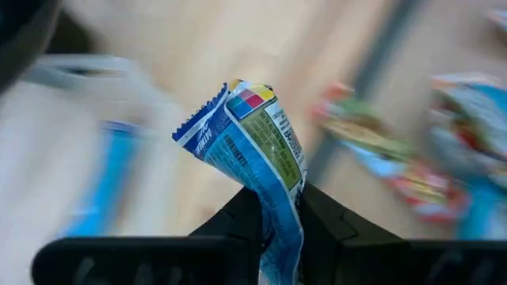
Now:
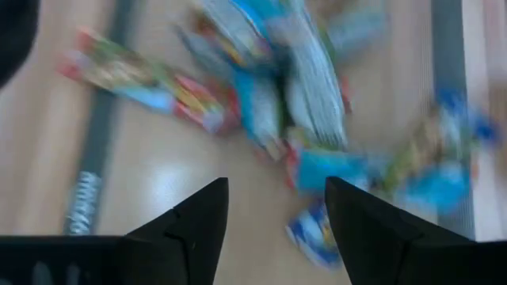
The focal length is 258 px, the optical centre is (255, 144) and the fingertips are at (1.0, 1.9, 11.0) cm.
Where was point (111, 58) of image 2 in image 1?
[352, 113]
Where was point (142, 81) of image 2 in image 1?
[375, 146]
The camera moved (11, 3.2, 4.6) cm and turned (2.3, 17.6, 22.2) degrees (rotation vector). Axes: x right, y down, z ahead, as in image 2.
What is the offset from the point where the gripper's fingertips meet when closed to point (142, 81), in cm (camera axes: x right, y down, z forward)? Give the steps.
In image 1: (375, 146)
Lens distortion: small
With the camera's turn undone = (375, 146) rotated by (-2.3, -17.6, -22.2) degrees = (285, 128)
Disparity in x = 285 - 142 = 143 px
Pixels from centre = 285 - 255 = 30 px
Depth = (focal length * move right - pixels from centre * move ahead) / disparity = (258 * 11 - 30 * 4.6) / 143 = (2838 - 138) / 143 = 2700 / 143 = 18.9 cm
Right of the camera = (x - centre x) * depth / focal length = (142 - 255) * 18.9 / 258 = -8.3 cm
Down from the camera = (y - centre y) * depth / focal length = (81 - 144) * 18.9 / 258 = -4.6 cm
Offset = (right, down, depth) - fingertips = (-8.3, -4.6, 18.9) - (1.0, 1.9, 11.0) = (-9.3, -6.5, 7.9) cm
Would closing now pinch that exact spot? no
